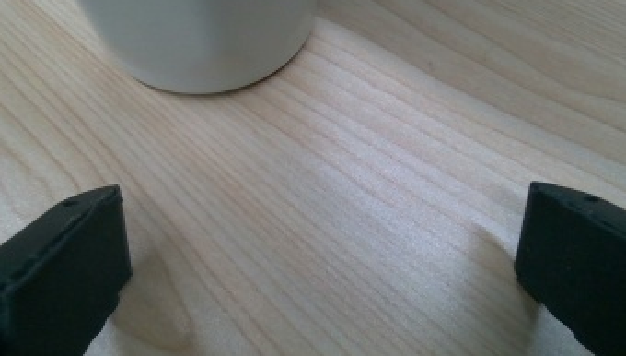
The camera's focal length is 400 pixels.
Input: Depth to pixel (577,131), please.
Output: 11.9 cm
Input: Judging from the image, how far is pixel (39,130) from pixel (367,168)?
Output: 9.4 cm
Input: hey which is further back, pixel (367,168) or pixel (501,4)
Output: Pixel (501,4)
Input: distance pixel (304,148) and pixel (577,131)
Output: 7.9 cm
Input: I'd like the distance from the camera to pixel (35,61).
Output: 12.0 cm
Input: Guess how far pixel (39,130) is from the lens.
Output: 11.0 cm
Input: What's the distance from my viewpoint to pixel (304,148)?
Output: 11.2 cm
